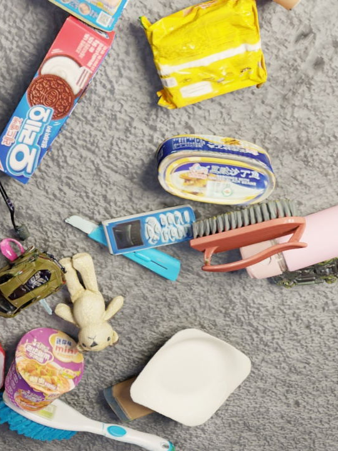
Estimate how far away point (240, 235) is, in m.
0.702
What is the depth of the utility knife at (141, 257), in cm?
80.7
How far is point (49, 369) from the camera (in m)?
0.851
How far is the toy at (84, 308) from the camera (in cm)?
83.8
